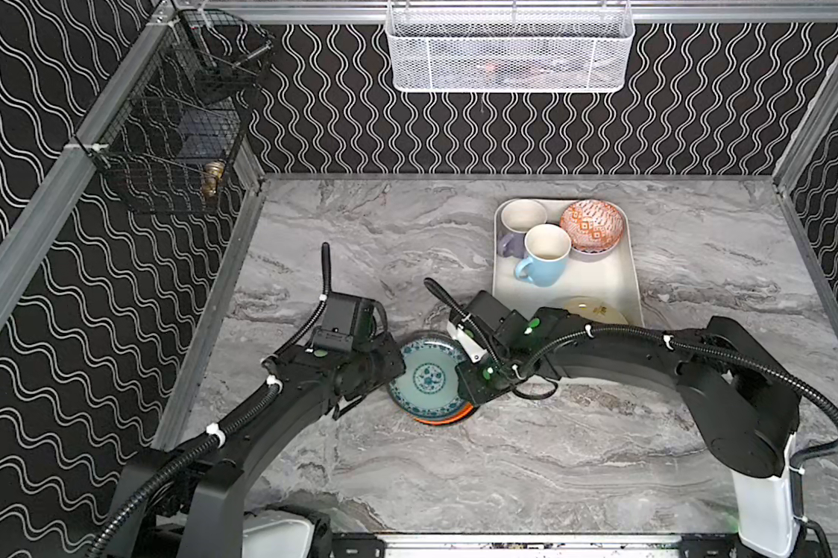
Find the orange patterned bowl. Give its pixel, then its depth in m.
(591, 225), 1.086 m
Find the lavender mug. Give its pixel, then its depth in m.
(512, 246), 1.057 m
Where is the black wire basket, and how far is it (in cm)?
(166, 141), 94.8 cm
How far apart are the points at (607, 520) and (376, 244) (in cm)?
63.9
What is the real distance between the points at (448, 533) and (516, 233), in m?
0.498
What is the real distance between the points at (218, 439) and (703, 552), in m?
0.667
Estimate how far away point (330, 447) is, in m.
0.866
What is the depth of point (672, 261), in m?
1.092
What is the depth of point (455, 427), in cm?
87.9
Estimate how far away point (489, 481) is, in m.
0.837
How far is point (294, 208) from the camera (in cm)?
117.5
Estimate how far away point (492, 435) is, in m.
0.877
